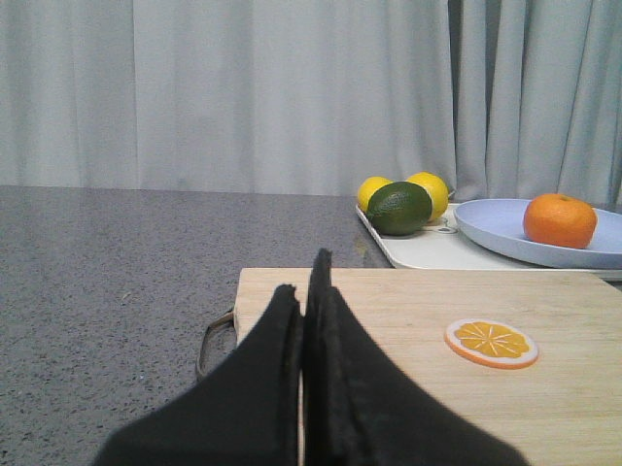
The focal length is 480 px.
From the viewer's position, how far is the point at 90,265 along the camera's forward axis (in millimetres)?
464

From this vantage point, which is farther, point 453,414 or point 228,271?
point 228,271

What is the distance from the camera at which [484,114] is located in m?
0.791

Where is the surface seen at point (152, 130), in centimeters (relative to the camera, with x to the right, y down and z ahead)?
(-24.9, -12.6, 74.7)

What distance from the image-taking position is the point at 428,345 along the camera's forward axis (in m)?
0.316

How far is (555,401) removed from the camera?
26.4 cm

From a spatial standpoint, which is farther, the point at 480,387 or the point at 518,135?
the point at 518,135

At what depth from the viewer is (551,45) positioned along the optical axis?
30.25 inches

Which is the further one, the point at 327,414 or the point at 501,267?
the point at 501,267

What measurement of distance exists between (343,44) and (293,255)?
391 millimetres

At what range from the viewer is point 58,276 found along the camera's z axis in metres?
0.435

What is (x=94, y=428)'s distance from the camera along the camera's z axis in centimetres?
24.8

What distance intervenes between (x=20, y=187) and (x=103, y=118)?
182 millimetres

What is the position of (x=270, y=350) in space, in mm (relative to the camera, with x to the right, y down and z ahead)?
(-7, 25, 86)

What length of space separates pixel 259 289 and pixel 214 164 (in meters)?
0.429

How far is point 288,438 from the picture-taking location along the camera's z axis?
0.065 metres

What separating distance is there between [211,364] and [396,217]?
317 millimetres

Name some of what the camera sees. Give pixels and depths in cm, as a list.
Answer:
- wooden cutting board (408, 311): 36.1 cm
